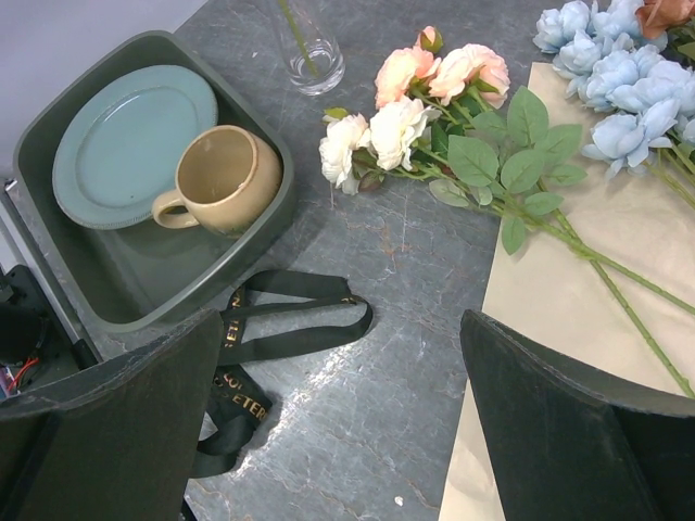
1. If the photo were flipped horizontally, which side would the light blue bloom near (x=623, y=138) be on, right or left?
left
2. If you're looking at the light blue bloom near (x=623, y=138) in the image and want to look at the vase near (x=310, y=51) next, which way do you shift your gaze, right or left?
left
